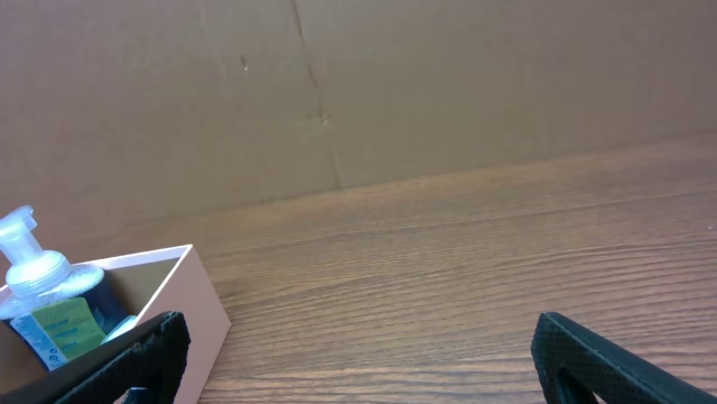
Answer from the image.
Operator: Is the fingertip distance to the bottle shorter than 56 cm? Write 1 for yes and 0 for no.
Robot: 1
